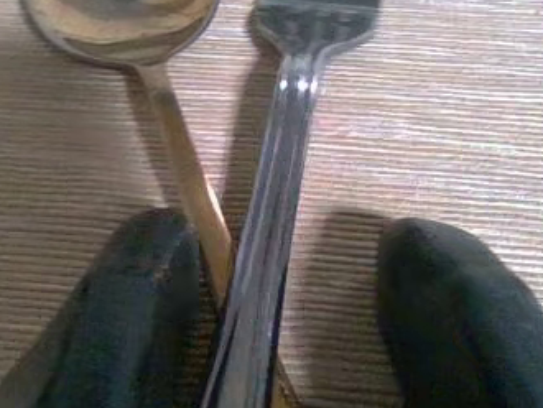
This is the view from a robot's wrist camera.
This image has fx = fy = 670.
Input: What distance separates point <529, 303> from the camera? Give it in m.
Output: roughly 0.075 m
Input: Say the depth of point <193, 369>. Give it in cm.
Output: roughly 9.6 cm
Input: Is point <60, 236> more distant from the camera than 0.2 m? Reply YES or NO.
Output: NO
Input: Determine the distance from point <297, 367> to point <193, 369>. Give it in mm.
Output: roughly 15 mm
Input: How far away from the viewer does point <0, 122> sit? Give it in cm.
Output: roughly 12.2 cm
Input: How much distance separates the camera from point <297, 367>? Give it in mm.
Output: roughly 94 mm
